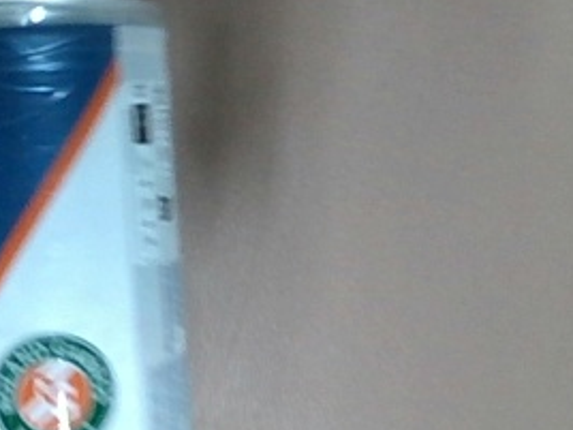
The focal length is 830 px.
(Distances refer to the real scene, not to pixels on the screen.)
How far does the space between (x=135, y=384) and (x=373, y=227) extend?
134mm

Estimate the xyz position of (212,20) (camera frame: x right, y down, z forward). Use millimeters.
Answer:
(-24, -63, 264)

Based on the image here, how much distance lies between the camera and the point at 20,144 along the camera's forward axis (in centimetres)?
15.4

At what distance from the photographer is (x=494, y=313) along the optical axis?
29.5cm

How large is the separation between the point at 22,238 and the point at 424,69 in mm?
164

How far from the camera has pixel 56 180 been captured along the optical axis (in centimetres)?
15.6

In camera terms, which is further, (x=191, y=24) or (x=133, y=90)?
(x=191, y=24)

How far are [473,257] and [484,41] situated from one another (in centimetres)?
7.1

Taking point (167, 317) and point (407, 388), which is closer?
point (167, 317)

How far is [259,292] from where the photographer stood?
0.28 meters

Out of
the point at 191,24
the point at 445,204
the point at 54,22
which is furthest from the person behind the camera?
the point at 445,204

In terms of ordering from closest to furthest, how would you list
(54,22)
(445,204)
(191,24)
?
(54,22) < (191,24) < (445,204)

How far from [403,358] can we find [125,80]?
0.17m

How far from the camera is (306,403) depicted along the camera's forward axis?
291 millimetres

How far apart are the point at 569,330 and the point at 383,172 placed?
8.5cm

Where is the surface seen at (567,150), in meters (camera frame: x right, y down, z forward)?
(0.092, -0.022, 0.290)

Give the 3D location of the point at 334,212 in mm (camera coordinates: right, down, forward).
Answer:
(15, -1, 279)

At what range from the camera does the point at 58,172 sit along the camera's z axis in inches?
6.15

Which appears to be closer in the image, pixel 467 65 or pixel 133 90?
pixel 133 90

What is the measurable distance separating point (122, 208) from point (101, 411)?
4.0 cm

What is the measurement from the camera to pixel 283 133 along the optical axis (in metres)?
0.27

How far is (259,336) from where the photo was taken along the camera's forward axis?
11.01 inches

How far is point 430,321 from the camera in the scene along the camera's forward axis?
0.29 meters
